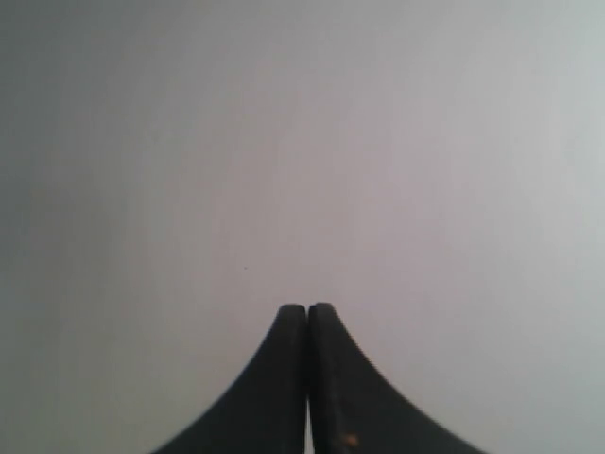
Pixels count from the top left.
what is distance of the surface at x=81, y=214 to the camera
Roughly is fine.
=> about 88 cm
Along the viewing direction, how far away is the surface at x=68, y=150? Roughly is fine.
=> about 89 cm
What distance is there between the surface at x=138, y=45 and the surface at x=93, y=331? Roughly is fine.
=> about 54 cm
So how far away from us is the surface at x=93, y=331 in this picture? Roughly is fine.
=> about 87 cm
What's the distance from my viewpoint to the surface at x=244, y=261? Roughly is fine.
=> about 85 cm
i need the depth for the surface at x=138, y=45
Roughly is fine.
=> about 88 cm
